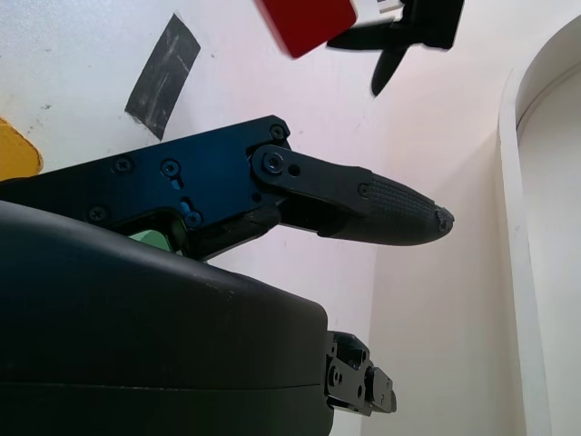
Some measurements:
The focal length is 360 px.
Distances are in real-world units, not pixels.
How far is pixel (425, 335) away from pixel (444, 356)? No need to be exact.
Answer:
The distance is about 5 centimeters.
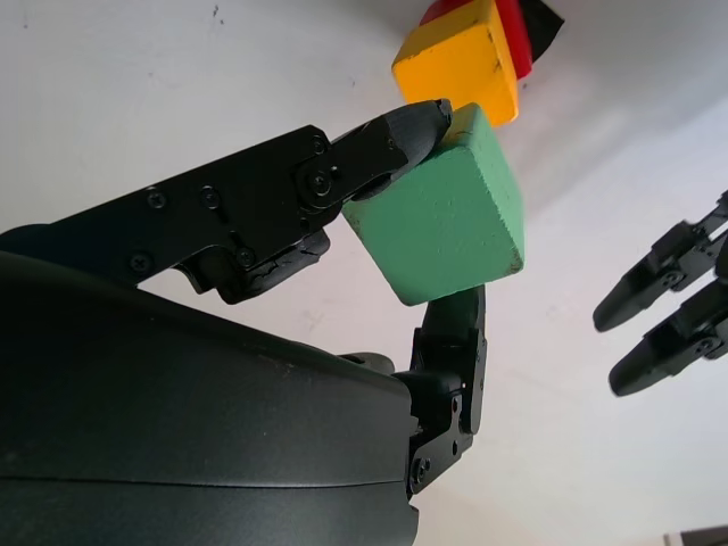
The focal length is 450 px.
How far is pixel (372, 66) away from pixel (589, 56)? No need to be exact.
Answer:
The distance is about 13 centimeters.
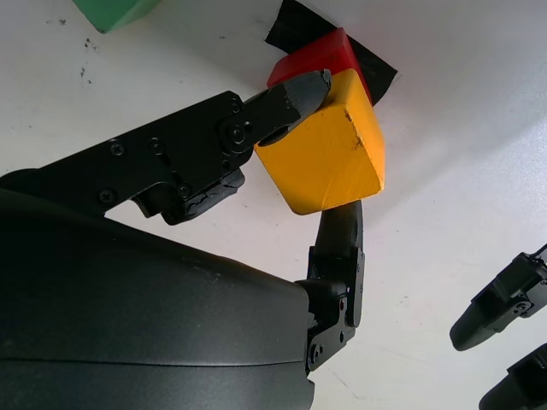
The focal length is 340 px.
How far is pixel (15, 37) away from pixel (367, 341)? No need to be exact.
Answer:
The distance is about 43 centimeters.
